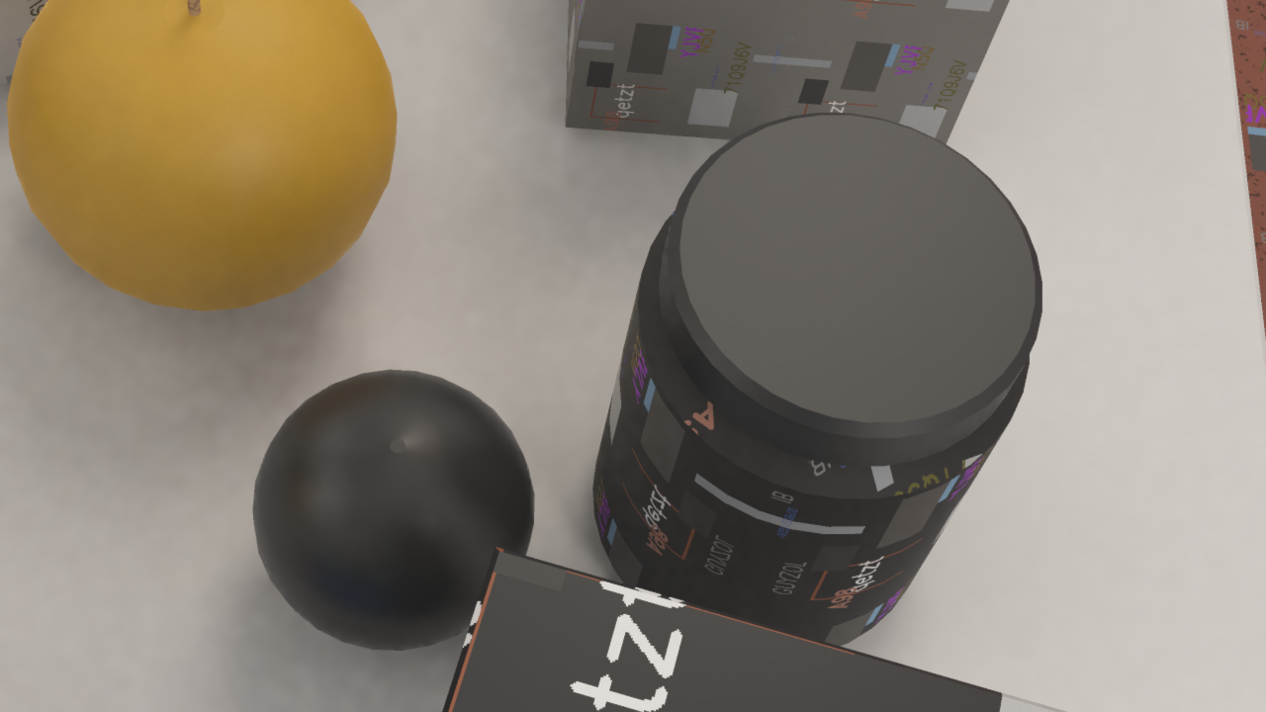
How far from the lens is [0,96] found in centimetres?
48.4

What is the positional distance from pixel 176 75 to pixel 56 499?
9.8 cm

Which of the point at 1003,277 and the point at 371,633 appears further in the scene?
the point at 371,633

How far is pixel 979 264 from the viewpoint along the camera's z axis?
1.203 feet

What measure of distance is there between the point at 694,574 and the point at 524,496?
3.7 cm

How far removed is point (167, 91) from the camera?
403 millimetres

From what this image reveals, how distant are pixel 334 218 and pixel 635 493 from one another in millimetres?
87

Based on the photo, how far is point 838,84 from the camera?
0.484 m

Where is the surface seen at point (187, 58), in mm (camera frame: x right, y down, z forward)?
(-89, -59, 405)

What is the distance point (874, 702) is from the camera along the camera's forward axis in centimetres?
26.3

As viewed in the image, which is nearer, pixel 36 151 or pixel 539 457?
pixel 36 151

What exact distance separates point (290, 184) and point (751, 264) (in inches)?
4.18

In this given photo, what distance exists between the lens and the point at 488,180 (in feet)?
1.607

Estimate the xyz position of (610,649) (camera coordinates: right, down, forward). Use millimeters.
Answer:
(-3, 38, 262)

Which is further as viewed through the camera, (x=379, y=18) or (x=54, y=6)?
(x=379, y=18)

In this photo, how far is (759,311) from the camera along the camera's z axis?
0.356 m

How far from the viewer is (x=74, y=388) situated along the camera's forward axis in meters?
0.449
